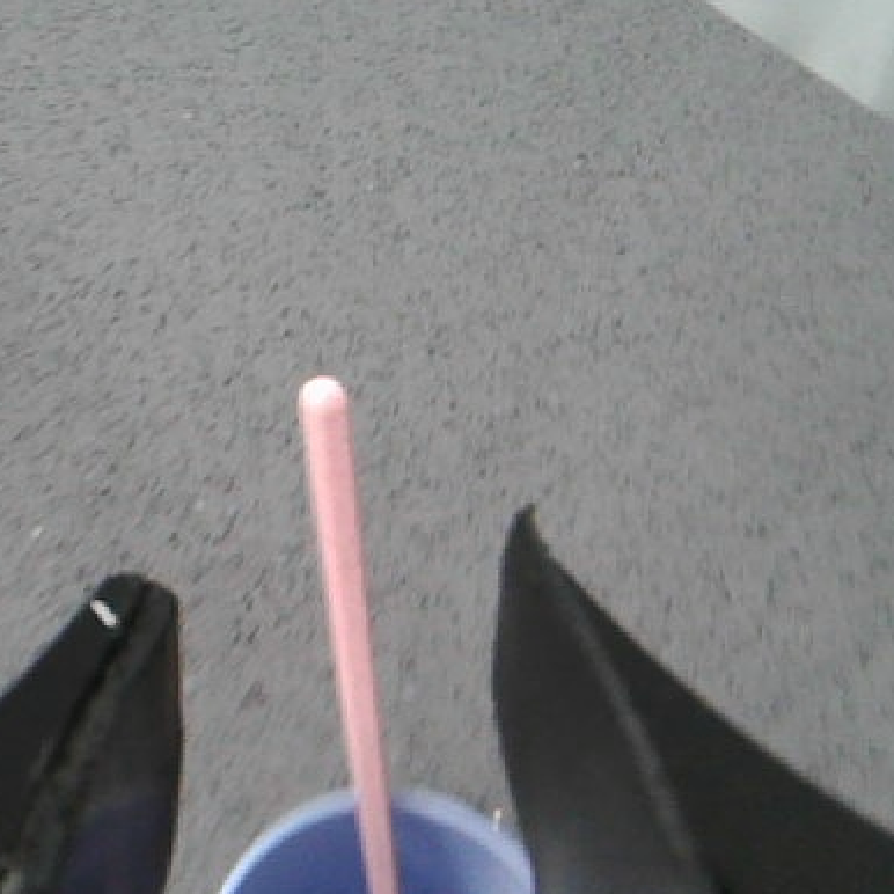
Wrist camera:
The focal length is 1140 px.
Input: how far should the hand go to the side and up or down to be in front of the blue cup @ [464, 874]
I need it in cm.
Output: Right: 3.1 cm, down: 13.1 cm
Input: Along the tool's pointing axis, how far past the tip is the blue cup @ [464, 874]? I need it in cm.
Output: Roughly 10.1 cm
